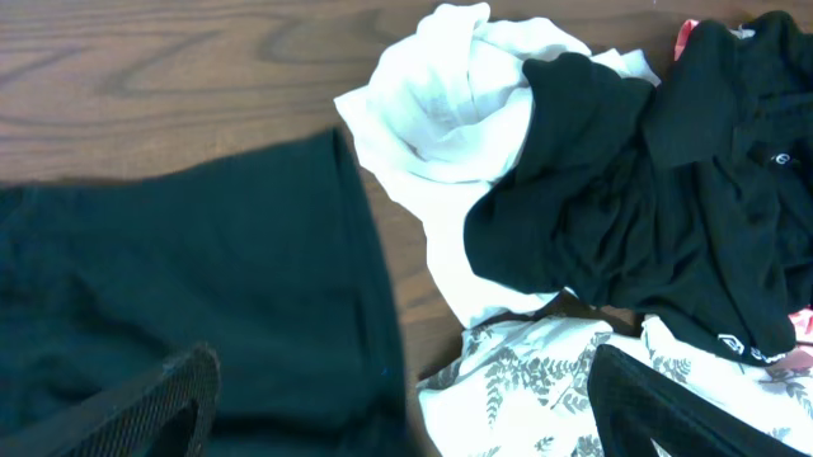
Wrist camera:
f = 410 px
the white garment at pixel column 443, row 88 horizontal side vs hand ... right
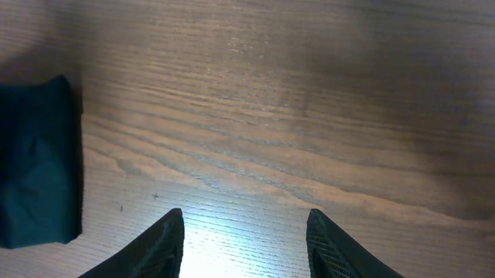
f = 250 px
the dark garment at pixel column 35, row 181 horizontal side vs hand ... left
